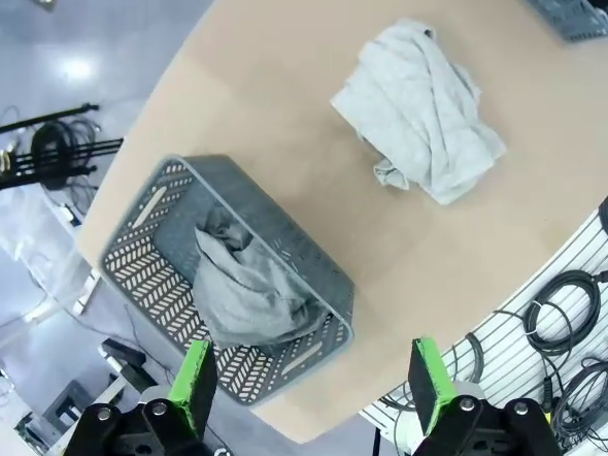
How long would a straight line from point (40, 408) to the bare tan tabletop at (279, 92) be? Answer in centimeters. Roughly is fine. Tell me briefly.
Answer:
The distance is about 366 centimetres.
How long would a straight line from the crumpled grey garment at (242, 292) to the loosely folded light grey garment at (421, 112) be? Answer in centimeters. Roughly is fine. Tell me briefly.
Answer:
The distance is about 31 centimetres.
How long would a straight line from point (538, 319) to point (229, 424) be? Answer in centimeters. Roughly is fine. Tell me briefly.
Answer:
The distance is about 181 centimetres.
